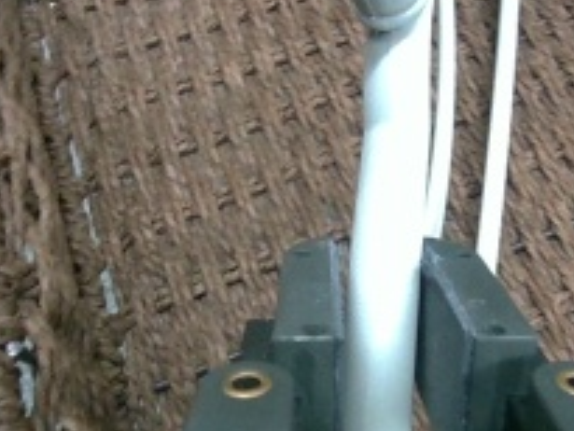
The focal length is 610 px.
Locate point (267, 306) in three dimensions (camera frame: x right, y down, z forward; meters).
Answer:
(-0.006, 0.029, 0.191)

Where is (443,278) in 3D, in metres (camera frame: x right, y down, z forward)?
(0.024, 0.010, 0.090)

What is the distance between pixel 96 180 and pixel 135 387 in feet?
0.243

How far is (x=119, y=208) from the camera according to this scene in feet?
0.685

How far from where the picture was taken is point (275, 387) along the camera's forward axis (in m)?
0.069

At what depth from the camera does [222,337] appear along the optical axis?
0.188 meters

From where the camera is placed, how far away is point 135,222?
20.6cm

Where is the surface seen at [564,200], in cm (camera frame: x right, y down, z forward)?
(9.4, -0.5, 19.9)

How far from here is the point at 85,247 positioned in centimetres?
20.1

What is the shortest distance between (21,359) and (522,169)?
0.163 meters

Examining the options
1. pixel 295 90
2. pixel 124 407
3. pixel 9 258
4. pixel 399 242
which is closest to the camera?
pixel 399 242

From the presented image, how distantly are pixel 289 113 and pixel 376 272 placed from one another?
13.6cm

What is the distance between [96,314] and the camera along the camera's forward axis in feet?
0.634

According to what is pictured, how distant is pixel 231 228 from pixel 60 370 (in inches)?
3.06

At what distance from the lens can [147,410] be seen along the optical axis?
180 millimetres

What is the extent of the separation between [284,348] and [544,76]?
0.610 ft

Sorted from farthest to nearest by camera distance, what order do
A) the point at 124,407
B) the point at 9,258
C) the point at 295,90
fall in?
1. the point at 295,90
2. the point at 124,407
3. the point at 9,258

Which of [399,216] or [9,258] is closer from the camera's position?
[399,216]

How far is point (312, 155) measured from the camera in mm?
213

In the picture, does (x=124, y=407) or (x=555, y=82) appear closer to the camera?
(x=124, y=407)

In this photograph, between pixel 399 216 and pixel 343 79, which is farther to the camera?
pixel 343 79

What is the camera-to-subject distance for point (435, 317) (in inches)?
3.49

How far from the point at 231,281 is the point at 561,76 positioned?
0.464 ft
